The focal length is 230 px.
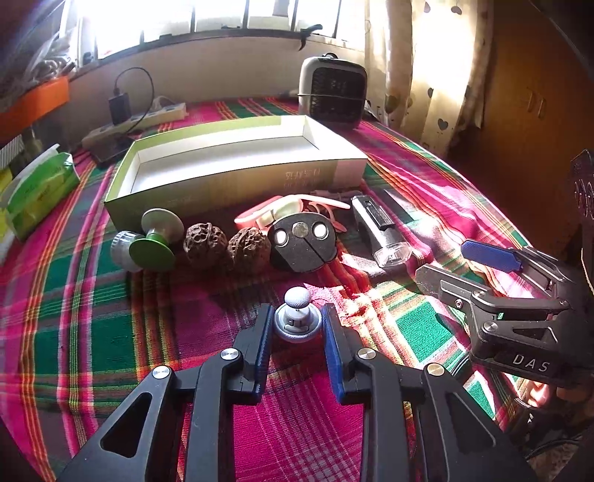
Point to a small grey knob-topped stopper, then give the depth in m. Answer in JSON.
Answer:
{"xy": [297, 321], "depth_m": 0.106}

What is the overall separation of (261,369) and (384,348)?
0.264 feet

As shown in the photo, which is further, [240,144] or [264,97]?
[264,97]

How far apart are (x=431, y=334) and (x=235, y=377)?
0.414 feet

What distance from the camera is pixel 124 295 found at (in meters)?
0.12

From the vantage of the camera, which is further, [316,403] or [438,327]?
[438,327]

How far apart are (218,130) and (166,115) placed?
228mm

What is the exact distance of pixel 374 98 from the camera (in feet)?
1.64

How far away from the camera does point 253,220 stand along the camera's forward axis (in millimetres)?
152

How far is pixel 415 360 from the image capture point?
0.378 feet

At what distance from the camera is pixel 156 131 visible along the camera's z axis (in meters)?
0.32

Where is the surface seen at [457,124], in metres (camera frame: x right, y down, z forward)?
(0.662, -0.526, 0.661)

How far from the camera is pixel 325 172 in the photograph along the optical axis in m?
0.20

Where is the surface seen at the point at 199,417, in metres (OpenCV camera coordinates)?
(-0.026, 0.045, 0.046)

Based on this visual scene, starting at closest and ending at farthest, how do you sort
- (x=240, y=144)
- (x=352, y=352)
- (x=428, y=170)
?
(x=352, y=352)
(x=240, y=144)
(x=428, y=170)

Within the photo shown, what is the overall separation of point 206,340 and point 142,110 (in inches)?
25.18

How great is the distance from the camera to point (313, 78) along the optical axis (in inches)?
11.39

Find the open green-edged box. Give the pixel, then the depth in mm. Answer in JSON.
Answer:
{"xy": [238, 185], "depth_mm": 174}

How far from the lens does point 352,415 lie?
93 mm

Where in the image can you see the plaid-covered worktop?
(74, 315)
